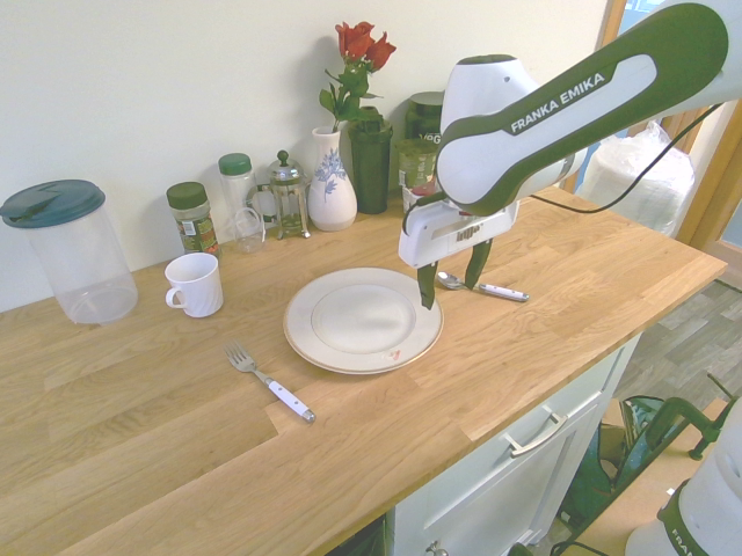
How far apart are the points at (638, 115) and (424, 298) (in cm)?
40.8
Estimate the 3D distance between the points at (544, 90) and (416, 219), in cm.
23.9
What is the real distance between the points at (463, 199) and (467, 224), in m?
0.182
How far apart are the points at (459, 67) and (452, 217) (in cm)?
17.9
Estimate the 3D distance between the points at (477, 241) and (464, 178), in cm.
23.3
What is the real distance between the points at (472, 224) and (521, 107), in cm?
25.8
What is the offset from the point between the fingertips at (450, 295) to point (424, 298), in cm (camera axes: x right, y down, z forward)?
-4.4, 0.2, -2.9
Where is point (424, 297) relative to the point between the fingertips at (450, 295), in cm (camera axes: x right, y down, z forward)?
-4.4, 0.1, -3.1
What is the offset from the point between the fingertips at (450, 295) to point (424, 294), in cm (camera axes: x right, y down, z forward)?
-4.4, -0.3, -3.5
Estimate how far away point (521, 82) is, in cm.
48.5
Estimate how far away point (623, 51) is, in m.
0.321
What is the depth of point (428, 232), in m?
0.588
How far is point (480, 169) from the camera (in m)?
0.423
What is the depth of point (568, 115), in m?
0.360
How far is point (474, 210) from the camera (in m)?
0.456
